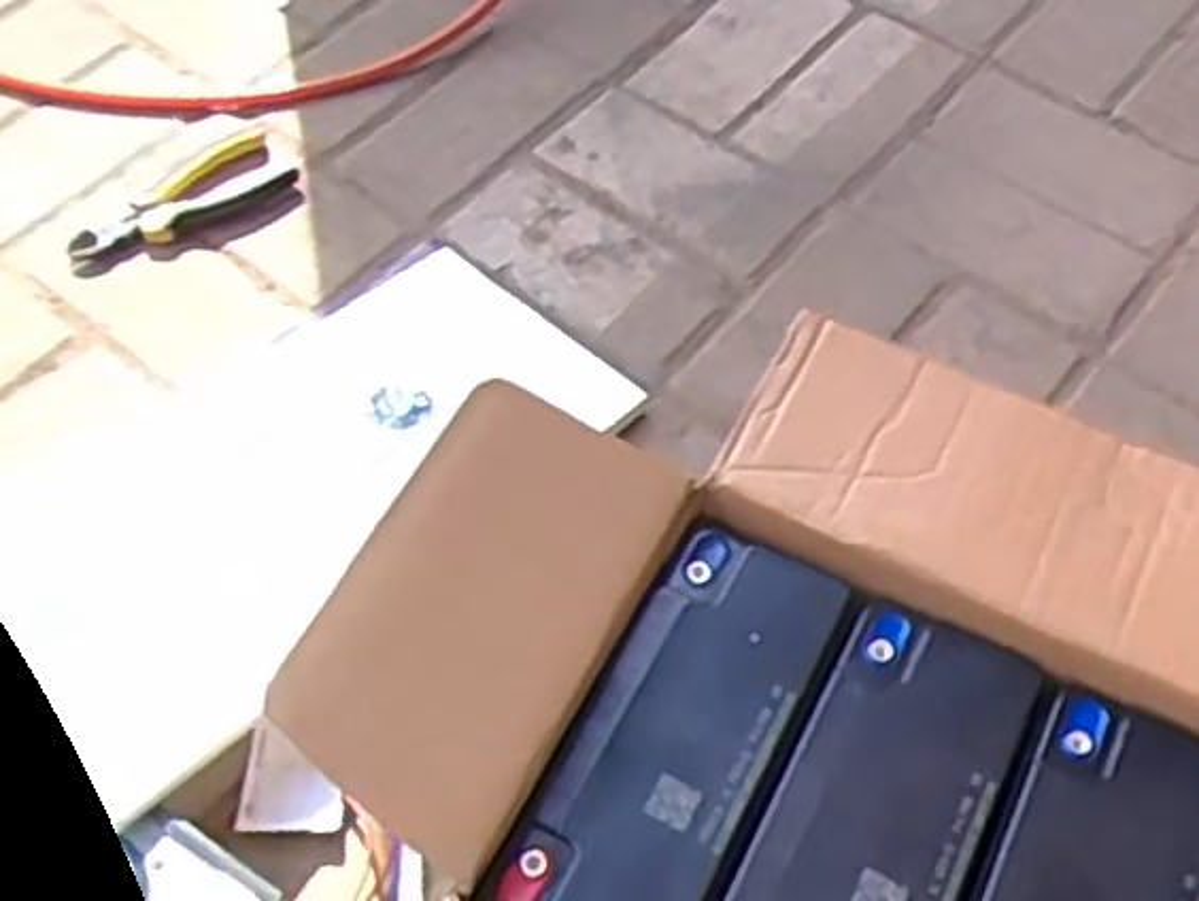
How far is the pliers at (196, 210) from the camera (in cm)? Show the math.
Opposite edges: (68, 262), (297, 160)
Real span across the view ≈ 16.6 cm
Span in pixels = √((297 − 68)² + (262 − 160)²) = 251 px
Focal length ≈ 1270 px
Depth = focal length × real span / span in pixels = 1270 × 16.6 / 251 = 84.0 cm
